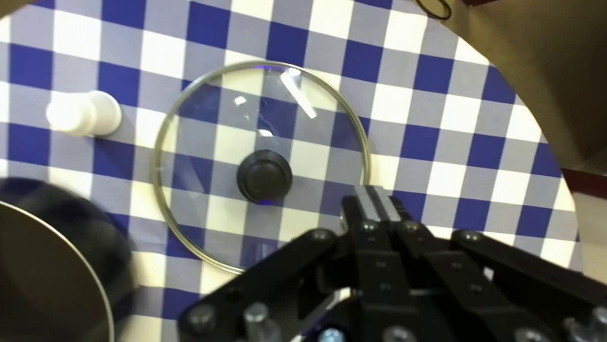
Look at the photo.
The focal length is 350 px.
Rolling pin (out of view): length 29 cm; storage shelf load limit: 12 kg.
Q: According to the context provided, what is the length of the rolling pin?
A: 29 cm
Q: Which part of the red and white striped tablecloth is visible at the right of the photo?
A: The tablecloth is in fact blue and white with a checked pattern, and its curved edge is visible at the right.
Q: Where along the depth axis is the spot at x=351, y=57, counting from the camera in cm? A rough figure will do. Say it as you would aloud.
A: Thirty-nine centimetres.
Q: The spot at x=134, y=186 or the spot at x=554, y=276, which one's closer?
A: The spot at x=554, y=276.
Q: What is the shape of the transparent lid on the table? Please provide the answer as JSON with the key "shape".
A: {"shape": "round"}
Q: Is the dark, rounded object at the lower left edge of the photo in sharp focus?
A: No, the object at the lower left edge appears somewhat blurred.
